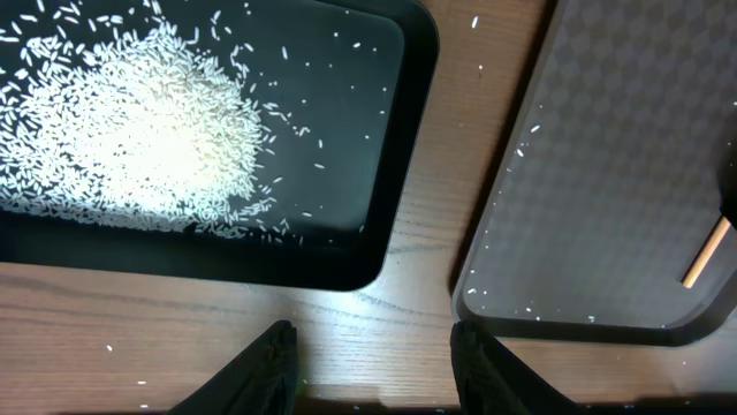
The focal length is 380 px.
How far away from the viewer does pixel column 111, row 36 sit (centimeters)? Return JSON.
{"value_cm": 21.0}
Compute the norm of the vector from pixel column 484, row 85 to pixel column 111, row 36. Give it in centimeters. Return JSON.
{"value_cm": 22.9}
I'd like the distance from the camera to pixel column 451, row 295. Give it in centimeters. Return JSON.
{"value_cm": 33.1}
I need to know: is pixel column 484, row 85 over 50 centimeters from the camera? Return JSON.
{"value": false}
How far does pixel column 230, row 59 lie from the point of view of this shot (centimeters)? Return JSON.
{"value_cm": 22.4}
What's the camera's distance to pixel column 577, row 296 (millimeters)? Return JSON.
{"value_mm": 348}
